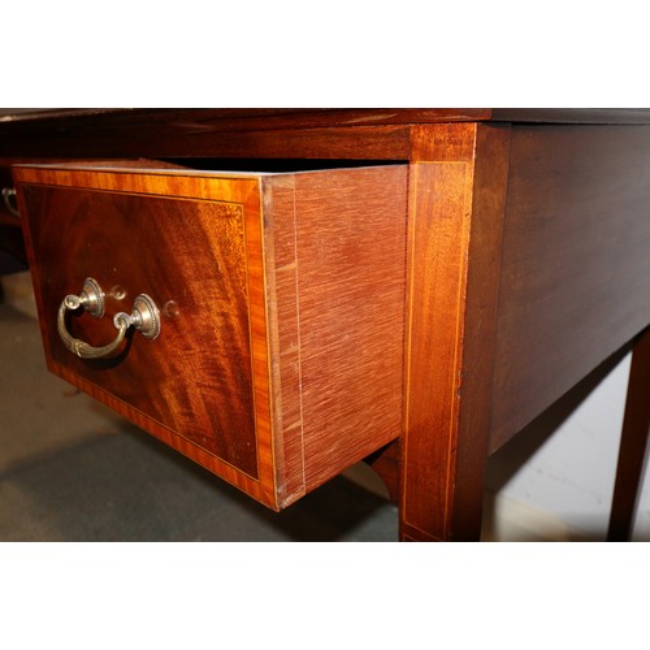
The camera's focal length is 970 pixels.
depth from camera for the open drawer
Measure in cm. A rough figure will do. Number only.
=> 62
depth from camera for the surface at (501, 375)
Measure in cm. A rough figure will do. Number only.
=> 73
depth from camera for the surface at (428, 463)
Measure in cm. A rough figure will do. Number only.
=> 70
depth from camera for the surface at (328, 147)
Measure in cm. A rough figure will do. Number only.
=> 68
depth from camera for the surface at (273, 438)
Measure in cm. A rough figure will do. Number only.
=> 62
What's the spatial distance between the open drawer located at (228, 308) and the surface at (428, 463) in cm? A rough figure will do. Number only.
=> 20
